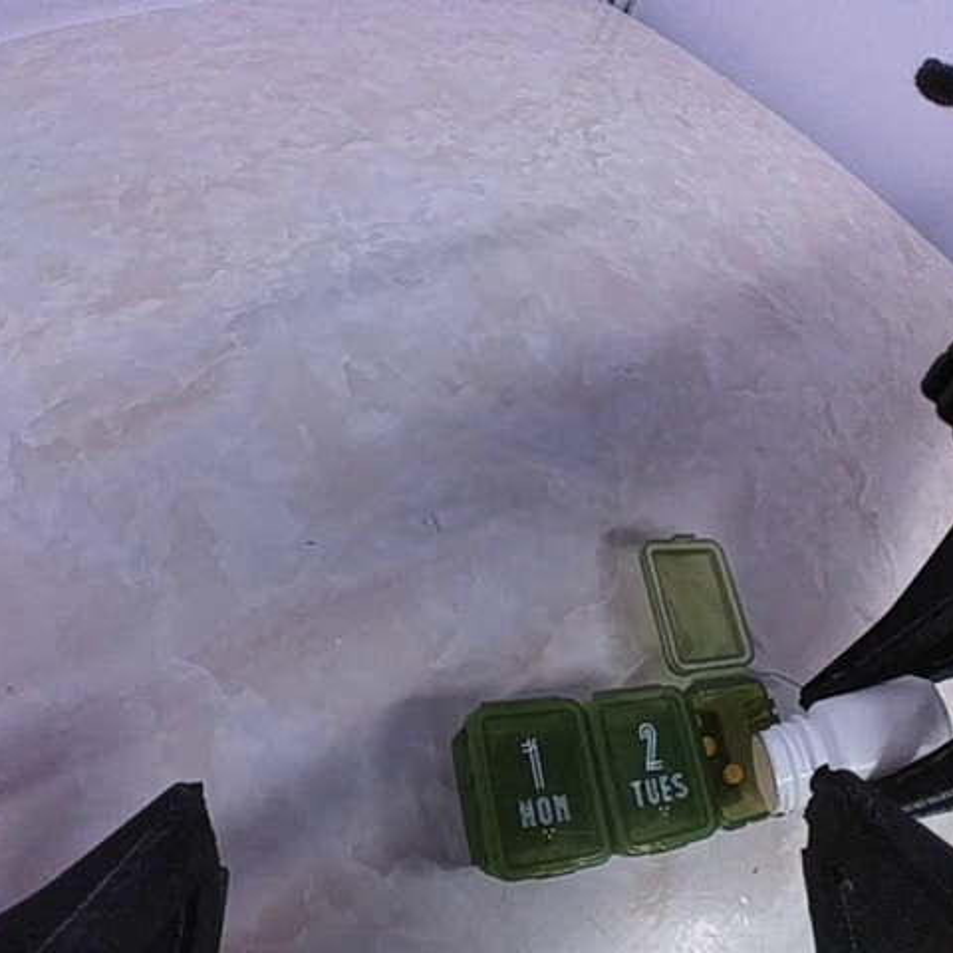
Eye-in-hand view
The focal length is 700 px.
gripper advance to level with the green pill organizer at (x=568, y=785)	3.8 cm
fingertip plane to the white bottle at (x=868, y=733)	3.9 cm
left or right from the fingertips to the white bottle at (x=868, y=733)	right
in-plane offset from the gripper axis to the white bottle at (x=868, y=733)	right: 8.5 cm, down: 3.0 cm
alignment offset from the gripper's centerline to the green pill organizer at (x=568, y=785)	right: 1.4 cm, down: 3.8 cm
